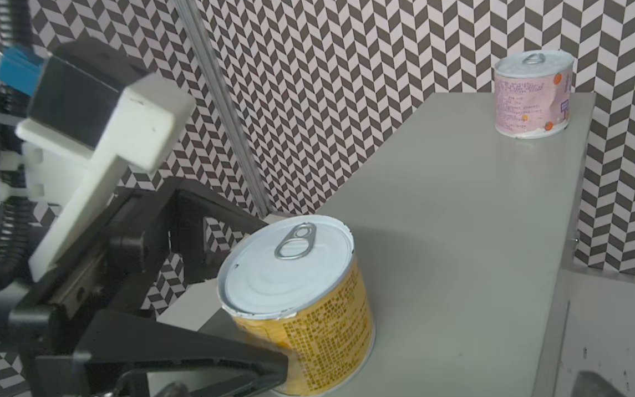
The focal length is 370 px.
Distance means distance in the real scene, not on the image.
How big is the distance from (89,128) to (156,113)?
0.026m

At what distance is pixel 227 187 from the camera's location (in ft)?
3.350

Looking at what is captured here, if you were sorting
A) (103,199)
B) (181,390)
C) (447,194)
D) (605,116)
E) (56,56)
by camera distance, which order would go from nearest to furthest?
(181,390), (56,56), (103,199), (447,194), (605,116)

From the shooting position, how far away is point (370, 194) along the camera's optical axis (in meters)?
0.335

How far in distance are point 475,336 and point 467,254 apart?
0.060 metres

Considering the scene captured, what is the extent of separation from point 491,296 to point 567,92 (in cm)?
22.2

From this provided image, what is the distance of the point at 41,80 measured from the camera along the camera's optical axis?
13.7 cm

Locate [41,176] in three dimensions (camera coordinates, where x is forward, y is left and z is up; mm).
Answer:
(154, 103, 8)

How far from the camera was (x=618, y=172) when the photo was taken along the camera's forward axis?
51.1 cm

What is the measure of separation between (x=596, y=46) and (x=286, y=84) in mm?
565

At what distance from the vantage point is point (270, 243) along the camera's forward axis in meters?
0.222

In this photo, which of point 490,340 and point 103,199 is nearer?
point 103,199

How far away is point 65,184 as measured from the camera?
0.509ft

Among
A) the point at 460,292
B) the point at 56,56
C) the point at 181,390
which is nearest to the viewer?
the point at 181,390

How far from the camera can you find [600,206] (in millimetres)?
553

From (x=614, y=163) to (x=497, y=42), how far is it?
0.247m

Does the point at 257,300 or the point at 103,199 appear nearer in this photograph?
the point at 103,199

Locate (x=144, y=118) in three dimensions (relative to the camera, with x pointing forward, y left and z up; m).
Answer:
(0.138, 0.059, 0.026)

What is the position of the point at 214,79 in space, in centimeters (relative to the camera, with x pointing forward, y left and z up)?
(92.3, 23.9, 26.9)

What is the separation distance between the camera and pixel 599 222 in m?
0.565

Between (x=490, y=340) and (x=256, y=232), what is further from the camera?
(x=256, y=232)

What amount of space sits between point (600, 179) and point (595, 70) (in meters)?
0.165

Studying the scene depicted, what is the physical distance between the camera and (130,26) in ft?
2.564
